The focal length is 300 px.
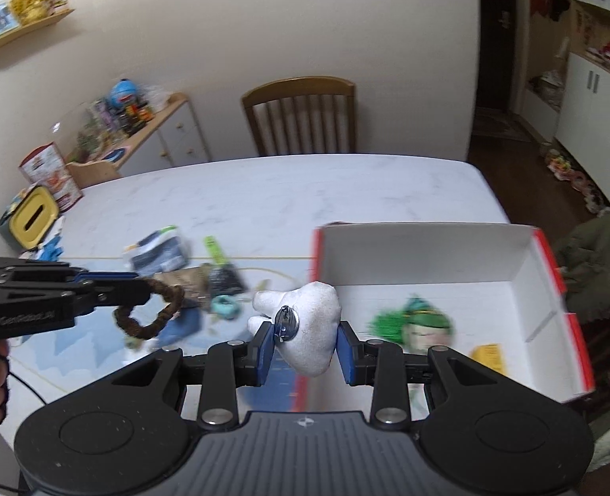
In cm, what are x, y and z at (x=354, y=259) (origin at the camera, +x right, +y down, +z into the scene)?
(6.1, 1.4, 36.3)

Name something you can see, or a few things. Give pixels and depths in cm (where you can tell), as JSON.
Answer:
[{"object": "red box", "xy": [553, 271], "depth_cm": 24.2}, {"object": "hair tie", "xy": [149, 313]}, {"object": "white plush toy", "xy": [308, 325], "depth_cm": 13.3}, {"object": "table", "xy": [308, 192], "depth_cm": 55.6}, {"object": "green toy", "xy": [411, 325], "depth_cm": 28.9}]

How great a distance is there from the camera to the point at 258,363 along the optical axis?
9.2cm

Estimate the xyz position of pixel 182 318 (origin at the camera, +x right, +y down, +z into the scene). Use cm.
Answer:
(-18.1, 10.3, 40.4)

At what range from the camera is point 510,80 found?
2.063 meters

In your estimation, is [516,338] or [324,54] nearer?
[516,338]

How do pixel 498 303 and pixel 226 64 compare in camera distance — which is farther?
pixel 226 64

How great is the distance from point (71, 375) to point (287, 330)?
0.473m

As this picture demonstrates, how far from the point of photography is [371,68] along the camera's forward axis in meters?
1.034

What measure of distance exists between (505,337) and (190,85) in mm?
1423

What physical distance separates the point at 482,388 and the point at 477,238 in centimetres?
30.5

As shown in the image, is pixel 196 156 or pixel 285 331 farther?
pixel 196 156

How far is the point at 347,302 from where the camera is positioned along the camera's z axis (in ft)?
1.260

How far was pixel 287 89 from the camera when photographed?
1040 millimetres

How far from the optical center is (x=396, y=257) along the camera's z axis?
1.157 feet

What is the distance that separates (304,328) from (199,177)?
0.627 meters

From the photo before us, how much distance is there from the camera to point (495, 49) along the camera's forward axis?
6.163ft

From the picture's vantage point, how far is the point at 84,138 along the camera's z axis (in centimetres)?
84.6
